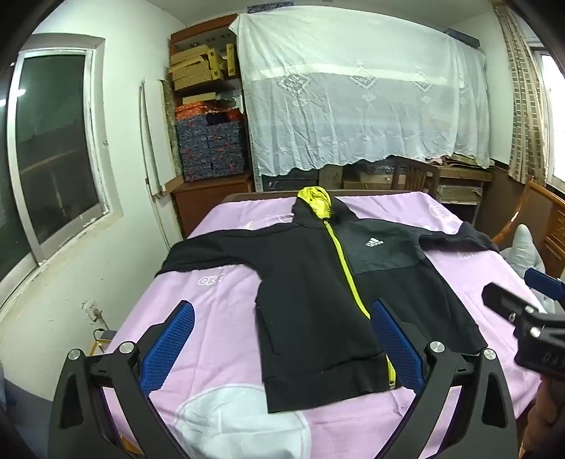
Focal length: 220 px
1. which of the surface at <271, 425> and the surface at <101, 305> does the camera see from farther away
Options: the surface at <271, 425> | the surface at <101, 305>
the surface at <101, 305>
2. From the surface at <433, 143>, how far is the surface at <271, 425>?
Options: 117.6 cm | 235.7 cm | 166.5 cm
166.5 cm
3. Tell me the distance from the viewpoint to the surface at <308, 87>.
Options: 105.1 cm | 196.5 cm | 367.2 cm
105.1 cm
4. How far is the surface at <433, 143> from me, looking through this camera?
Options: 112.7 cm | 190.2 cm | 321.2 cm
112.7 cm
